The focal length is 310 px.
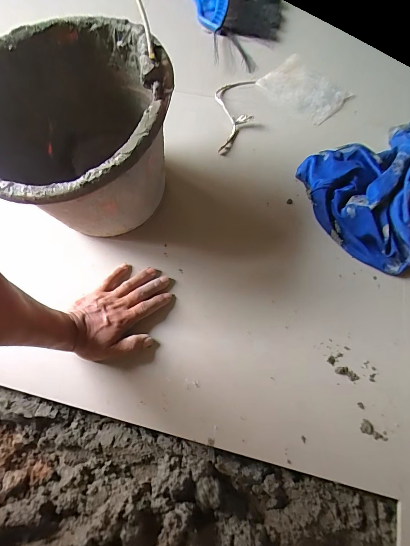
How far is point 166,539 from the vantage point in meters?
0.32

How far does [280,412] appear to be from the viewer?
0.40m

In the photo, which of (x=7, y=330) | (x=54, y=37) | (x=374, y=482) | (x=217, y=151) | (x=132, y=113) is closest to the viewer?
(x=7, y=330)

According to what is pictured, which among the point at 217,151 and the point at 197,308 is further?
the point at 217,151

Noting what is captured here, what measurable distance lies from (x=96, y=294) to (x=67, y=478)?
0.23 m

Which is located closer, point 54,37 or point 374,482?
point 374,482

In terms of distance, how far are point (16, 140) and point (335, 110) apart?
570 millimetres

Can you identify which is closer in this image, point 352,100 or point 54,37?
point 54,37

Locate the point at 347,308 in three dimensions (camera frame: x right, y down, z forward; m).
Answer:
(0.208, 0.052, 0.450)

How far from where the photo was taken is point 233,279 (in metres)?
0.47

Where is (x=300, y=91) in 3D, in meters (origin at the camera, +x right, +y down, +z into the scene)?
(0.185, -0.352, 0.596)

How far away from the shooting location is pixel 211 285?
46.8 cm

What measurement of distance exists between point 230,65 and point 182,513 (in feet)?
2.41

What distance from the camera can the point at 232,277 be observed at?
0.47m

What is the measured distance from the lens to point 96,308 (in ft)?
1.40

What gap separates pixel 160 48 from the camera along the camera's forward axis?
0.37m

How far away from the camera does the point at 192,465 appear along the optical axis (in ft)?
1.27

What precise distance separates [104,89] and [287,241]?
1.225ft

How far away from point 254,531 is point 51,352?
1.100ft

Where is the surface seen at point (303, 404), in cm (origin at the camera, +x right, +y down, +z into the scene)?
(12.9, 17.1, 40.1)

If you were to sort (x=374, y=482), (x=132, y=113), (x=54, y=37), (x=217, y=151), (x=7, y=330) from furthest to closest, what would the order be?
1. (x=217, y=151)
2. (x=132, y=113)
3. (x=54, y=37)
4. (x=374, y=482)
5. (x=7, y=330)

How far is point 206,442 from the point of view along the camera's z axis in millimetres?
387

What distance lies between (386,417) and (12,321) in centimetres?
45.4
